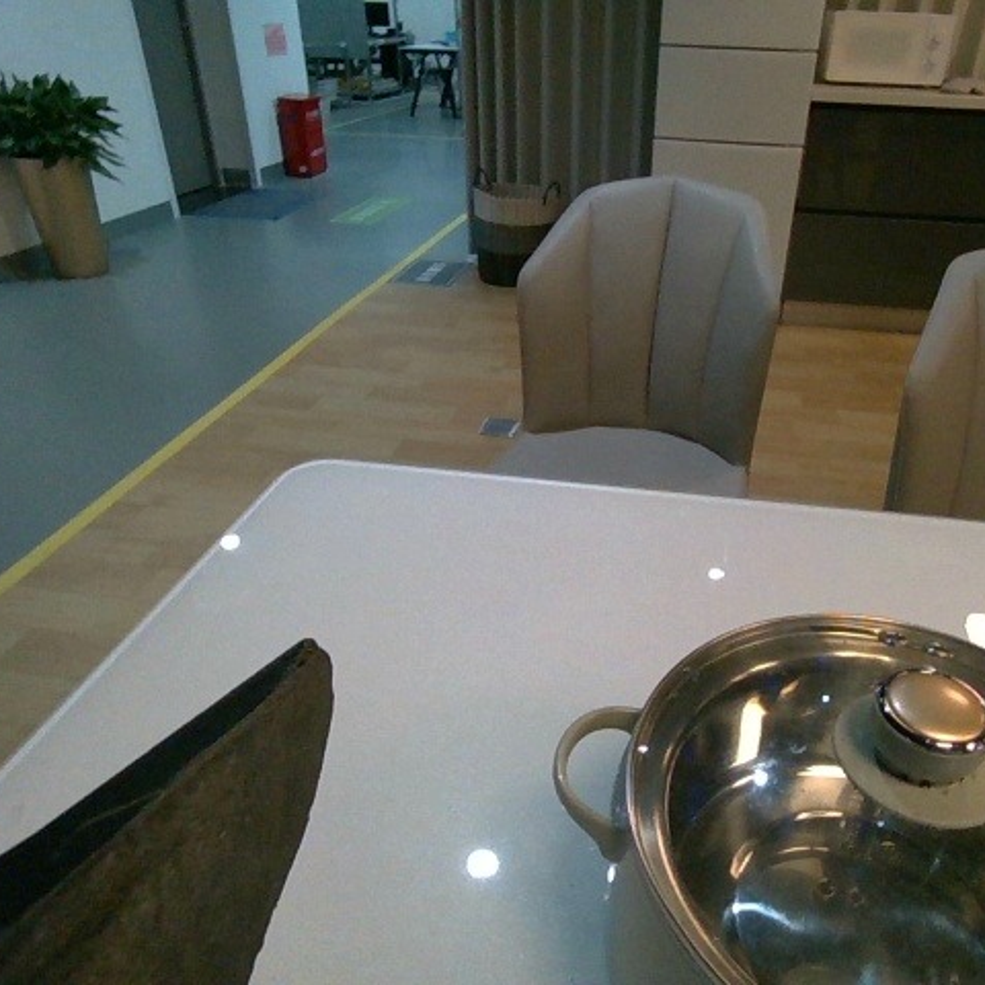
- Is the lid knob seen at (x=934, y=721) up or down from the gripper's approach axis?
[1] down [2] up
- [1] down
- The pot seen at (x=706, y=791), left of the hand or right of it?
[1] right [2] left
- [1] right
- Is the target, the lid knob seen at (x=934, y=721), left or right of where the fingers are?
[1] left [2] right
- [2] right
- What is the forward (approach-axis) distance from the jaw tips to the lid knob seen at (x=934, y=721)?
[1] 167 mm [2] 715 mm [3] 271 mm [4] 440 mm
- [1] 167 mm
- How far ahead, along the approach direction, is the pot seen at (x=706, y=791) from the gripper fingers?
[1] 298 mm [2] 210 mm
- [2] 210 mm
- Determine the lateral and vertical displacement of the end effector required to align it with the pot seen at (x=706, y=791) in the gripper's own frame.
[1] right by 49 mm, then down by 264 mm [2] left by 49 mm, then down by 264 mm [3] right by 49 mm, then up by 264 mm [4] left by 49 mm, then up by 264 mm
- [1] right by 49 mm, then down by 264 mm
